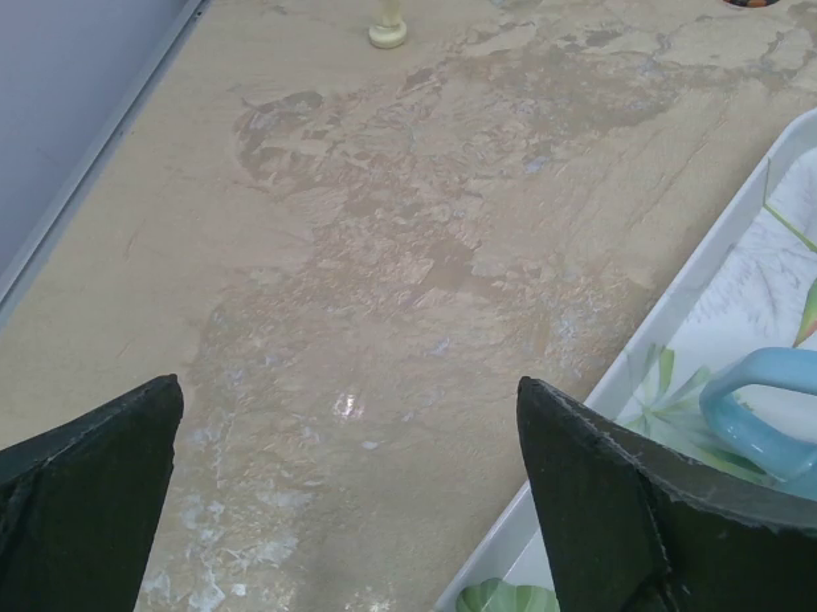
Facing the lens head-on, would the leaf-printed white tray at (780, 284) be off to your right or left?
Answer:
Left
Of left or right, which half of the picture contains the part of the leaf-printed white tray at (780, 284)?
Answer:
Right
